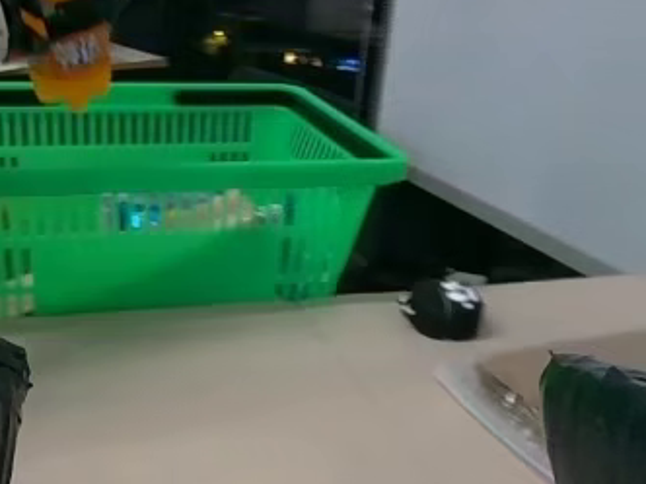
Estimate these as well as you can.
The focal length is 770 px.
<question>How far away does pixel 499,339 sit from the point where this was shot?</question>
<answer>60.3 cm.</answer>
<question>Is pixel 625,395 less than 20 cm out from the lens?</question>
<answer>Yes.</answer>
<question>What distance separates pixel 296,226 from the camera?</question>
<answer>62.2 cm.</answer>
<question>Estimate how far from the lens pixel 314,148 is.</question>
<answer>75.4 cm.</answer>
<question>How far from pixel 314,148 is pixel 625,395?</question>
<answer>67.6 cm.</answer>
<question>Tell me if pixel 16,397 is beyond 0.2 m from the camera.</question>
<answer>No.</answer>
